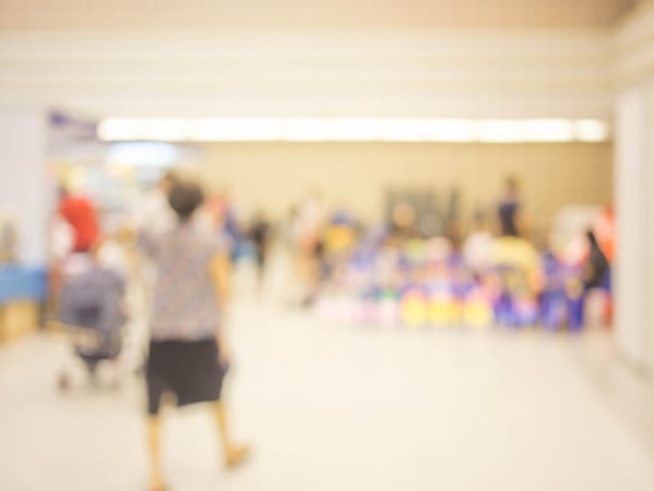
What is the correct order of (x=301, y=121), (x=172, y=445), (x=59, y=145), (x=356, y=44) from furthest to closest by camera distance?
1. (x=301, y=121)
2. (x=59, y=145)
3. (x=356, y=44)
4. (x=172, y=445)

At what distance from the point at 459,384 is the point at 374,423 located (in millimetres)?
1253

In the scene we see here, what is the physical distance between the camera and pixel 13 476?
3613mm

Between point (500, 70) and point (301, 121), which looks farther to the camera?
point (301, 121)

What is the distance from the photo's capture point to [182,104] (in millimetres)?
5480

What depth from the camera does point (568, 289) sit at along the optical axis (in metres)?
7.75

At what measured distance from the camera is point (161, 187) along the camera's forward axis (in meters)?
6.67

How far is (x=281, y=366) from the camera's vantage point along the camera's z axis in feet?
20.0

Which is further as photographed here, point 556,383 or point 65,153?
point 65,153

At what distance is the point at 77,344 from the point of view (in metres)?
5.26

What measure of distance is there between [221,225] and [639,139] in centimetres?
583

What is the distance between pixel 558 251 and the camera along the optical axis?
9617 millimetres

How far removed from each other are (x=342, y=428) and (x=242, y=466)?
0.87 m

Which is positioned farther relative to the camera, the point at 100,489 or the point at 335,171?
the point at 335,171

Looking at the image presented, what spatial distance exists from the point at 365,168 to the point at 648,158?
9957mm

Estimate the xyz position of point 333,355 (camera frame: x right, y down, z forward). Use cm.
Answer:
(6, 107, 657)

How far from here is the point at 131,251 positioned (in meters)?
4.05

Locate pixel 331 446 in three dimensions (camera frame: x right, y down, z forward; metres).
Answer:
(0.02, 1.22, 4.08)

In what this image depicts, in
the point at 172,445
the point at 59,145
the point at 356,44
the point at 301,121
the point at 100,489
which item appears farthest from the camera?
the point at 301,121

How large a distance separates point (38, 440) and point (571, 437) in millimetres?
3340

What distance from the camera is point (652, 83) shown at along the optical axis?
560cm

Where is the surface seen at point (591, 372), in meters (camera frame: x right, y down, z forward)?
(2.33, 1.12, 5.93)

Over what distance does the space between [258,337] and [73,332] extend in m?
2.61
